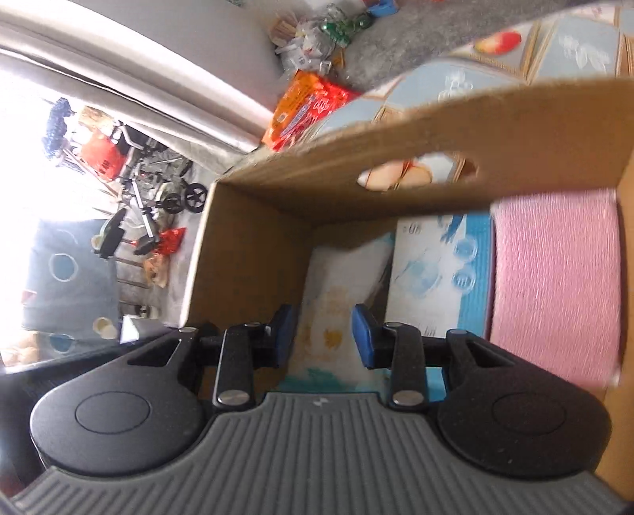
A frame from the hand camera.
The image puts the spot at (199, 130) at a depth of one hundred thirty-five centimetres.
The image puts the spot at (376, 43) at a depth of one hundred three centimetres.
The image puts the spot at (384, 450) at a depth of four centimetres.
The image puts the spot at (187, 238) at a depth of one hundred seventy centimetres.
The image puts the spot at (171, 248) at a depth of one hundred seventy-six centimetres.
